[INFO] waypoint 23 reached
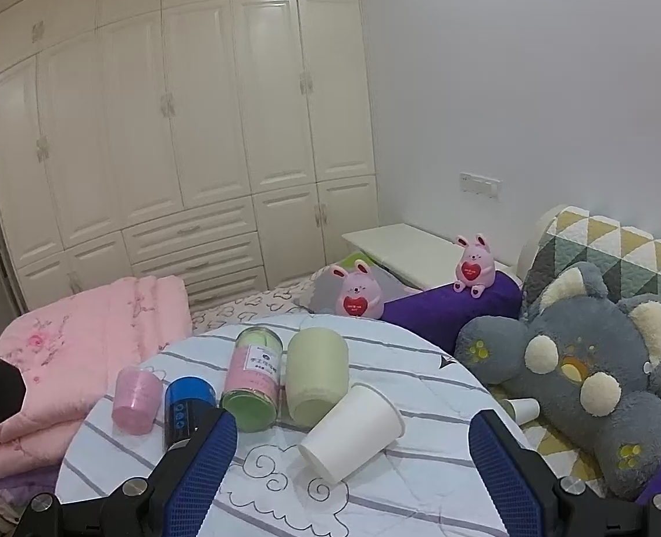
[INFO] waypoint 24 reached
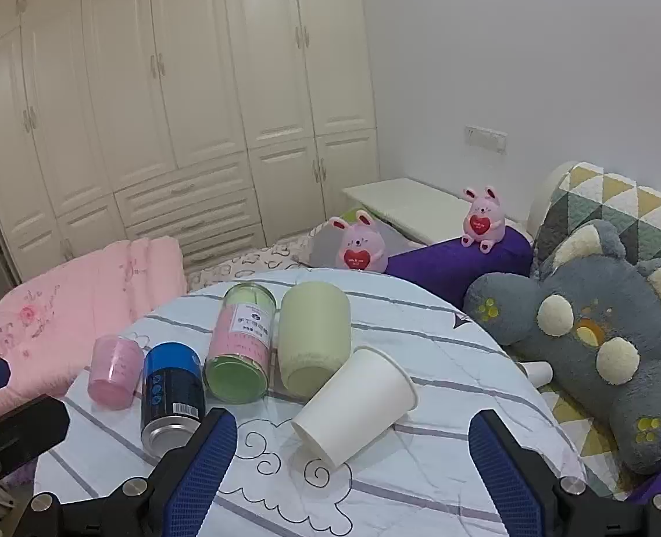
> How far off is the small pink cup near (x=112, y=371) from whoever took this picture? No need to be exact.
1 foot
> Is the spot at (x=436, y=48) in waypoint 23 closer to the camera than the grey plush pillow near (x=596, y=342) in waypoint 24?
No
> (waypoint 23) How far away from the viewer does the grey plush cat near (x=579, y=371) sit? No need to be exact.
2 feet
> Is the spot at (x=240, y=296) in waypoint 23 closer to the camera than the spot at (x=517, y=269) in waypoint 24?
No
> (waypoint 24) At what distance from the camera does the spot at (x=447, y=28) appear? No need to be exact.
4 feet
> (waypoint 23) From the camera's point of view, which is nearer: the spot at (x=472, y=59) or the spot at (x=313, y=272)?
The spot at (x=472, y=59)
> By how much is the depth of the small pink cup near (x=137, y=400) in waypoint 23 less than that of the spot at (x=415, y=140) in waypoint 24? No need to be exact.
5 feet
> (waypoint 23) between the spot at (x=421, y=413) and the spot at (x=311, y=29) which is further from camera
The spot at (x=311, y=29)
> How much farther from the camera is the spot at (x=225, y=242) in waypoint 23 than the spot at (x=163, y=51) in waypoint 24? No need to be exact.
2 feet
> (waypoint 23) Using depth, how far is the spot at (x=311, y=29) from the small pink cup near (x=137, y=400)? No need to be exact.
7 feet
